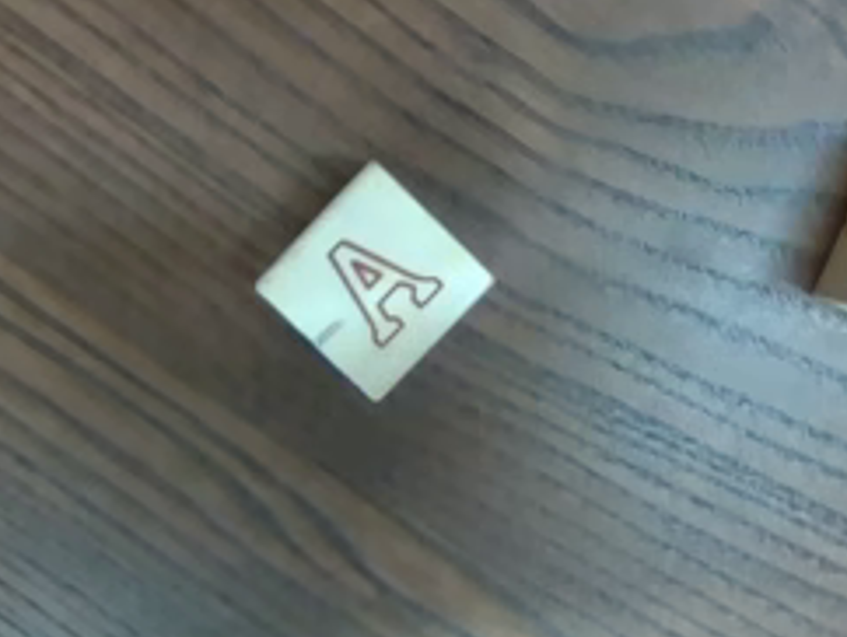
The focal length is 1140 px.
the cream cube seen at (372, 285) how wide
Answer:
3.0 cm
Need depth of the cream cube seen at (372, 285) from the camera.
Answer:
19.3 cm
